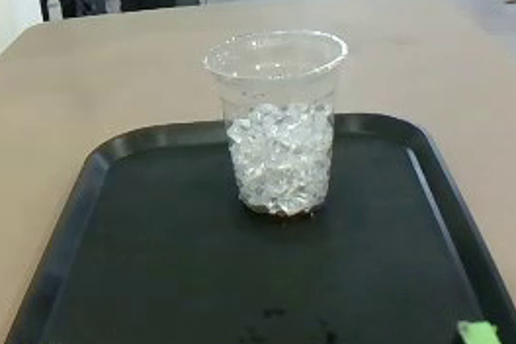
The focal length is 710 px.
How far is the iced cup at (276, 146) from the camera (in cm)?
45.0
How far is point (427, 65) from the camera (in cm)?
66.4
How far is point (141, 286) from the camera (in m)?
0.40
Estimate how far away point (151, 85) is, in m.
0.71
